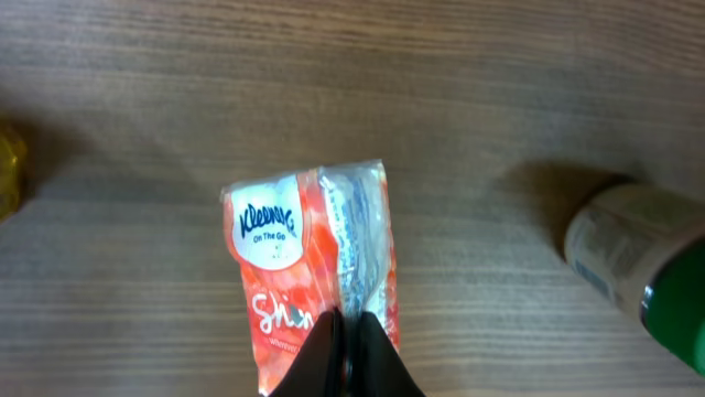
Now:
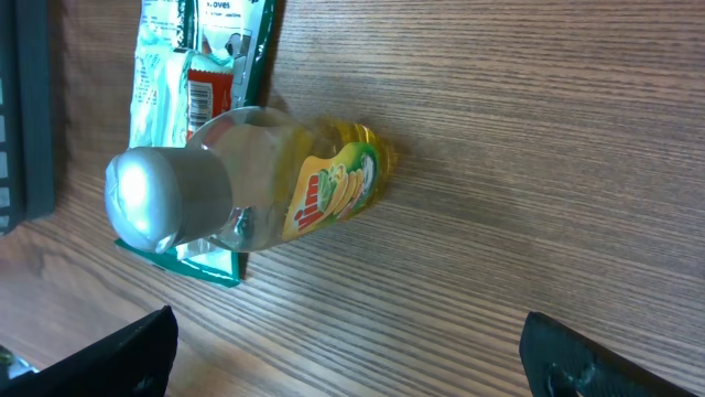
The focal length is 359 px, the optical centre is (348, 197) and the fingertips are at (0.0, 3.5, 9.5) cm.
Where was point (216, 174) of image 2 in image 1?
out of view
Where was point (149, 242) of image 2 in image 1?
out of view
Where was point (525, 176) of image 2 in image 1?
[194, 144]
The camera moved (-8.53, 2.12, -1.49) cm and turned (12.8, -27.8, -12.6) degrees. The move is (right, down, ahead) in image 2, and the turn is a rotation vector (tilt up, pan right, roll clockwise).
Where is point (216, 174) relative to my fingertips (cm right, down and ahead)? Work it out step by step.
In image 1: out of view, so can't triangulate
Depth by eye ≈ 11.2 cm
Right of the camera = (x - centre x) · depth / focal length = (216 - 348) · 11.2 / 359 = -4.1 cm
Down from the camera = (y - centre y) · depth / focal length = (174 - 197) · 11.2 / 359 = -0.7 cm
From the fingertips = (right, down, depth) - fingertips = (-4.1, -0.7, 11.2) - (0.0, 3.5, 9.5) = (-4.1, -4.2, 1.7) cm
Would the fingertips close on that exact spot? no
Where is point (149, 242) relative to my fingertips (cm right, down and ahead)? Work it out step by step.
In image 1: out of view, so can't triangulate
Depth by eye ≈ 9.9 cm
Right of the camera = (x - centre x) · depth / focal length = (149 - 348) · 9.9 / 359 = -5.5 cm
Down from the camera = (y - centre y) · depth / focal length = (242 - 197) · 9.9 / 359 = 1.2 cm
From the fingertips = (right, down, depth) - fingertips = (-5.5, 1.2, 9.9) - (0.0, 3.5, 9.5) = (-5.5, -2.3, 0.4) cm
Would the fingertips close on that exact spot? no
